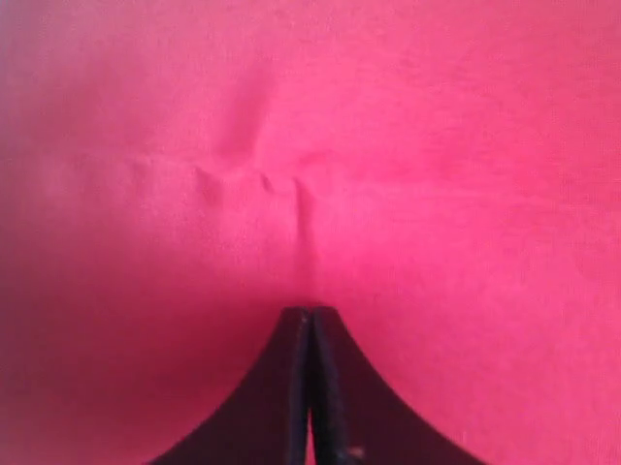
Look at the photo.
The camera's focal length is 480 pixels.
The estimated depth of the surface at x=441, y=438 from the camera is 7 centimeters.
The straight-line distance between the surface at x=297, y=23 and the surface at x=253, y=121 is 3 centimeters.
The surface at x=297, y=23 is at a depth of 13 centimeters.
